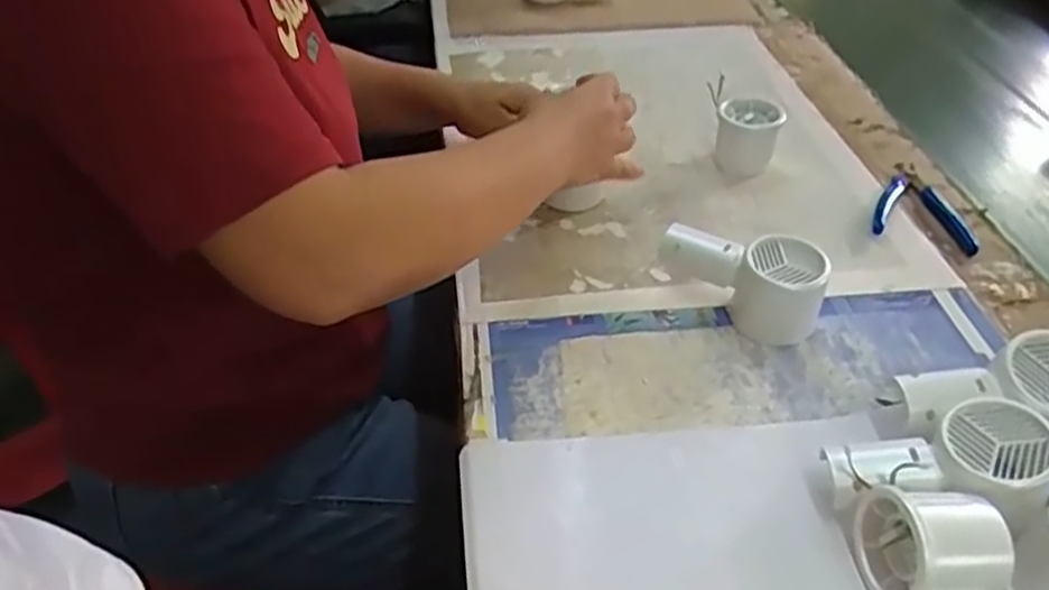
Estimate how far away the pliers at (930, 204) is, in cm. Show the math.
Edge pixels: (871, 220), (979, 246)
Real size across the view ≈ 9.3 cm
Size in the image = √((979 - 871)² + (246 - 220)²) = 111 px
Focal length ≈ 790 px
Depth = focal length × real size / size in the image = 790 × 9.3 / 111 = 66.2 cm
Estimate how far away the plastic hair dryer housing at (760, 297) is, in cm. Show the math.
Edge pixels: (659, 254), (823, 299)
Real size across the view ≈ 12.0 cm
Size in the image = √((823 - 659)² + (299 - 254)²) = 170 px
Depth = focal length × real size / size in the image = 790 × 12.0 / 170 = 55.8 cm
